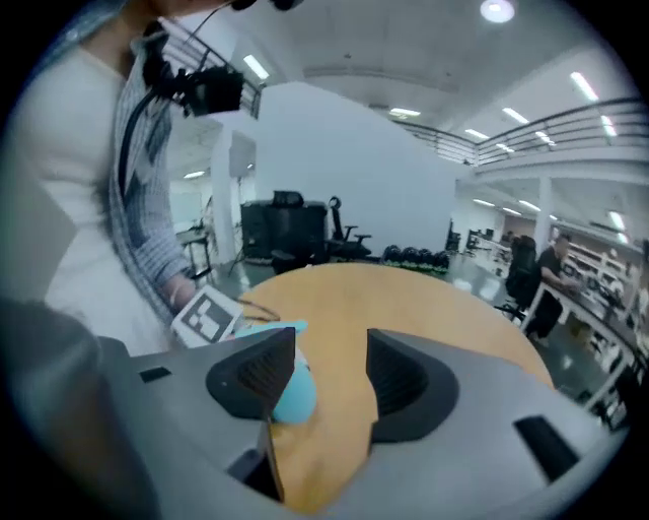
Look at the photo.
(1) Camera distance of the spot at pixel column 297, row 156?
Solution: approximately 241.0 cm
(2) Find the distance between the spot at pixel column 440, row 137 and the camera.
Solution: approximately 302.5 cm
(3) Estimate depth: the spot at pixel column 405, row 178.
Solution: approximately 244.6 cm
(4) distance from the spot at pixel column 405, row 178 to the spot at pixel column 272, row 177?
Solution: approximately 243.0 cm
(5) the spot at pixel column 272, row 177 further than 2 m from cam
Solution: yes
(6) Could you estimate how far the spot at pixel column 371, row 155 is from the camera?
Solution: approximately 236.0 cm
